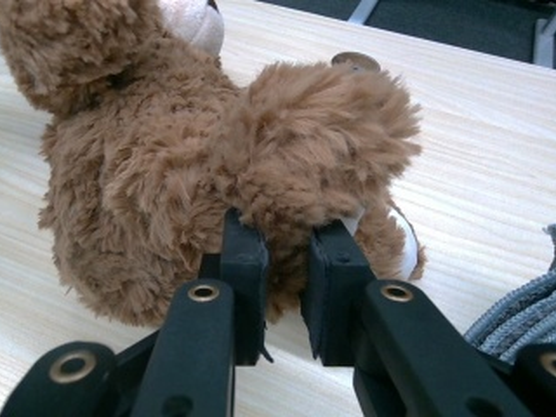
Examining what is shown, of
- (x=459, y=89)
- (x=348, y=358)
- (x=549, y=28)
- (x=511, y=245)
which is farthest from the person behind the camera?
(x=549, y=28)

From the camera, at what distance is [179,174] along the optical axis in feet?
0.307

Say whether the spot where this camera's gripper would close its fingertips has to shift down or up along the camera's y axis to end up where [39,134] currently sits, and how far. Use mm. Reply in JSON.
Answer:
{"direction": "up", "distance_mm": 67}

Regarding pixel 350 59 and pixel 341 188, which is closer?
pixel 341 188

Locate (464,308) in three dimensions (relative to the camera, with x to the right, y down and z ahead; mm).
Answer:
(115, 62, 244)

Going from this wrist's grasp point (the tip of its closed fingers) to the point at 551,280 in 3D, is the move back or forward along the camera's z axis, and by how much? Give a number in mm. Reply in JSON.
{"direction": "forward", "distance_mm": 56}

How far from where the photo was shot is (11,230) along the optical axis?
0.238 m

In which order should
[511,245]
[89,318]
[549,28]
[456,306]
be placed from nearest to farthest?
[89,318]
[456,306]
[511,245]
[549,28]

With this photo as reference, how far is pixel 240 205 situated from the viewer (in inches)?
3.56

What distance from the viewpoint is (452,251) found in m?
0.268

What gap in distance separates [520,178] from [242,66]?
26.1cm

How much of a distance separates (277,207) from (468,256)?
0.223m

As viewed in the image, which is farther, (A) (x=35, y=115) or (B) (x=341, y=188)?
(A) (x=35, y=115)

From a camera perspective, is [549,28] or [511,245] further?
[549,28]

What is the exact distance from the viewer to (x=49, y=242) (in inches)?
9.24

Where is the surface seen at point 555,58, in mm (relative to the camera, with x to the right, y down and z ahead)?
(1179, -644, 1719)

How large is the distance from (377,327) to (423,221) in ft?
0.755

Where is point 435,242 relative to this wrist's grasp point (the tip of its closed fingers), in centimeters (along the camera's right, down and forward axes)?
(10.9, 1.7, 15.7)

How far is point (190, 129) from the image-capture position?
0.102 m

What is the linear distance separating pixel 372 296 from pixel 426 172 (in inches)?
10.26

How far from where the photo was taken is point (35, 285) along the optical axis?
21.8cm

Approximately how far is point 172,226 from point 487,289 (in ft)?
0.763

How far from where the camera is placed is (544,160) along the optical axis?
1.092 ft

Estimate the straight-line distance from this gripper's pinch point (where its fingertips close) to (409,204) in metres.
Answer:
0.202

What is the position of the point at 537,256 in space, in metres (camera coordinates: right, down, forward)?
(0.177, 0.033, 0.273)

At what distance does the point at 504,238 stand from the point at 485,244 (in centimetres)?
1.6

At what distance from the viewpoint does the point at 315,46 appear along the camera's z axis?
1.333 feet
